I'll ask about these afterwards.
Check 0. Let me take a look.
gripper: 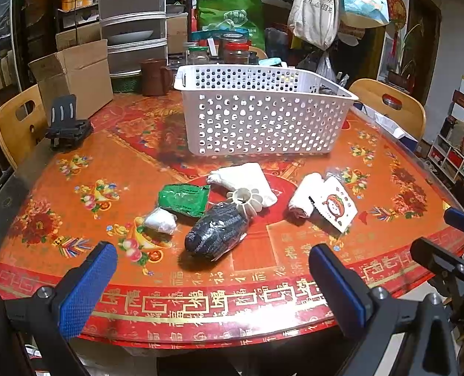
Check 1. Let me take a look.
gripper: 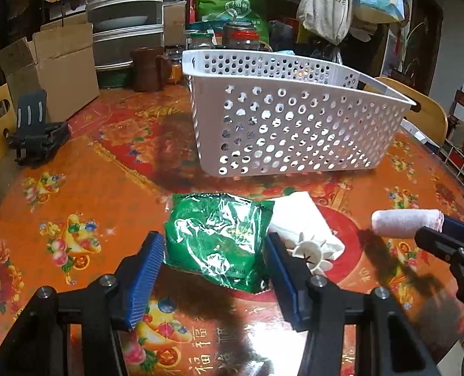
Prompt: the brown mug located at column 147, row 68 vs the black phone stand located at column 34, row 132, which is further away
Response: the brown mug

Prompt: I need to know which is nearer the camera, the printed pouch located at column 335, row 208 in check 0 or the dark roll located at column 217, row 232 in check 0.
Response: the dark roll

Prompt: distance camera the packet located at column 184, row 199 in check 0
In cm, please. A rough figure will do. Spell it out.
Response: twenty-eight centimetres

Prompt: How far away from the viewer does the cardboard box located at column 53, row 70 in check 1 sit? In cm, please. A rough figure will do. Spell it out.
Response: twenty-eight centimetres

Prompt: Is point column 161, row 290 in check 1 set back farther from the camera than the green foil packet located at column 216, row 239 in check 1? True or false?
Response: true

